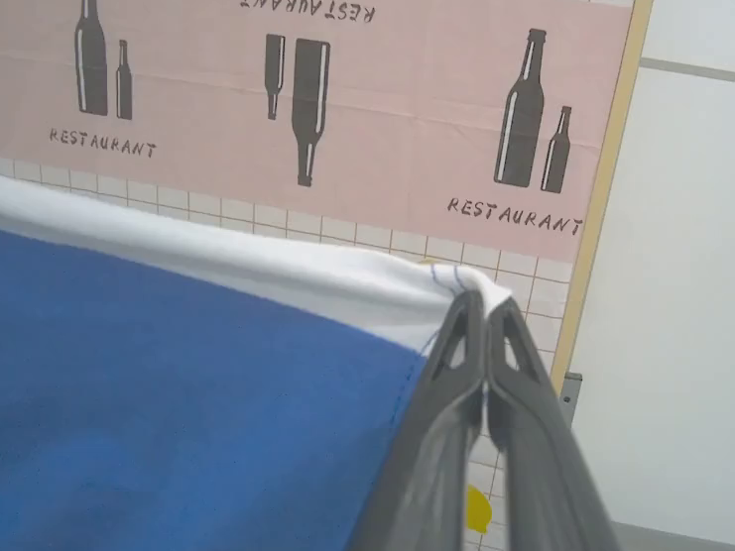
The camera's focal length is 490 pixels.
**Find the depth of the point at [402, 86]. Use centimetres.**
60.8 cm.

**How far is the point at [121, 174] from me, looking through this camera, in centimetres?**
76.0 cm.

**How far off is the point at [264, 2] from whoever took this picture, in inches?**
25.1 in.

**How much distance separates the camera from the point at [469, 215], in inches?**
24.3 in.

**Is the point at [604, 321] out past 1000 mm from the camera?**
No.

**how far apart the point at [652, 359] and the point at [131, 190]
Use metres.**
0.829 m.

